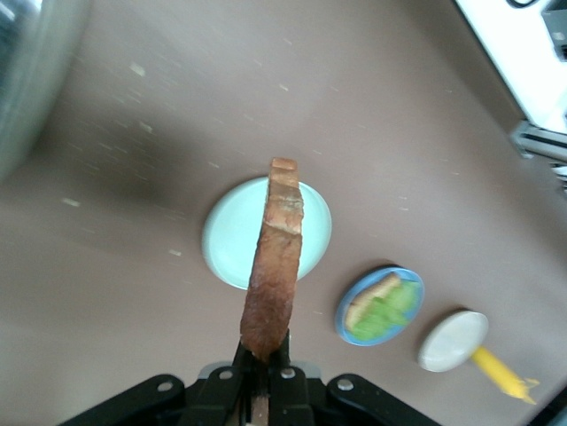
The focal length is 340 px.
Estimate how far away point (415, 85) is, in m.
0.534
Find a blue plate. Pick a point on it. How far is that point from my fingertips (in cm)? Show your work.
Where the fingertips would meet: at (264, 346), depth ≈ 16.4 cm
Blue plate: at (341, 313), depth ≈ 68.1 cm
Forward = object depth - fingertip depth = 68.1 - 16.4 = 51.7 cm
Right of the fingertips ≈ 12.0 cm
Down from the fingertips ≈ 13.0 cm
Distance = sqrt(forward^2 + right^2 + down^2) = sqrt(51.7^2 + 12.0^2 + 13.0^2) = 54.6 cm
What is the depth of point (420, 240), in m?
0.681
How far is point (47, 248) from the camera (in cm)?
44.8
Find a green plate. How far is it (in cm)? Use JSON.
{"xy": [222, 240], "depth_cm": 52.1}
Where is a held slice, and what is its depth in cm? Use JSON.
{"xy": [275, 266], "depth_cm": 13.6}
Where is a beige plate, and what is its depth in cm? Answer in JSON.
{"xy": [452, 343], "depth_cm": 86.3}
